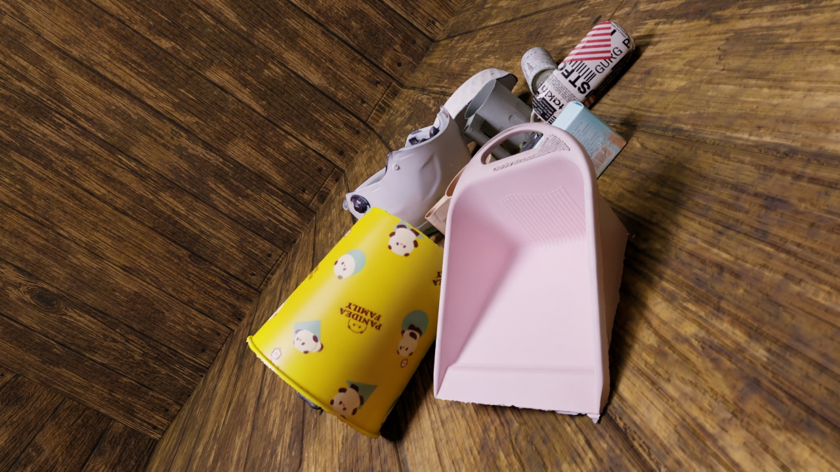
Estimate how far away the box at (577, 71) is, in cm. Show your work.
Edge pixels: (625, 31), (541, 119)
Actual size: about 17.7 cm
Apparent size = sqrt((625 - 541)^2 + (119 - 31)^2) = 122 px
Focal length: about 600 px
Distance from the camera = focal length * actual size / apparent size = 600 * 17.7 / 122 = 87.0 cm
